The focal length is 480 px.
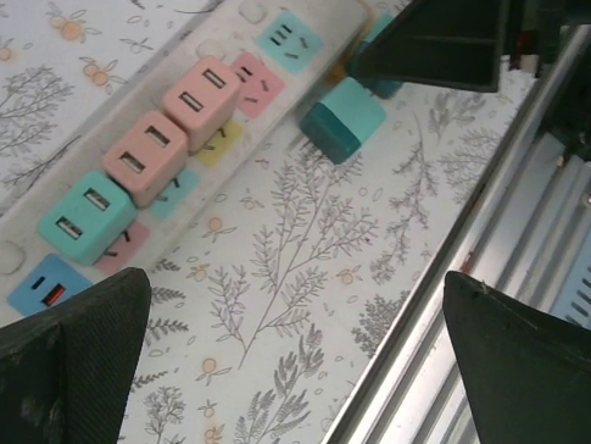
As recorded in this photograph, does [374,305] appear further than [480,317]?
Yes

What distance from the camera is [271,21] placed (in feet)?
1.019

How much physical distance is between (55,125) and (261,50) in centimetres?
13.8

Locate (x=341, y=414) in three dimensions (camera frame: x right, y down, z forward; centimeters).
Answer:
(3.0, 12.7, 31.5)

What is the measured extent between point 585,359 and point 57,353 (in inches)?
3.75

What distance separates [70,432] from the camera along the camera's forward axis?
0.098 metres

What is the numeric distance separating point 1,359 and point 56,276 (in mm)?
196

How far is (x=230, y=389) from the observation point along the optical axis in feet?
0.980

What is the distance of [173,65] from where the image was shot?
290 millimetres

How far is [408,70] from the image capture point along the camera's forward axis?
0.842 ft

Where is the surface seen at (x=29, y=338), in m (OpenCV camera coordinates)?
(-0.050, 0.022, 0.088)

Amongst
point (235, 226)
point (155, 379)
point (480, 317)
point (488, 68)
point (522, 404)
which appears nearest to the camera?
point (522, 404)

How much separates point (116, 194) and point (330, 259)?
154 mm

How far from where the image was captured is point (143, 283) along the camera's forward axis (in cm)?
14.3

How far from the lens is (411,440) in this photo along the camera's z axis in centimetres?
32.3

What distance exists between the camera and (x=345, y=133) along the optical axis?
0.316m

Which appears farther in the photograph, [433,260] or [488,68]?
[433,260]
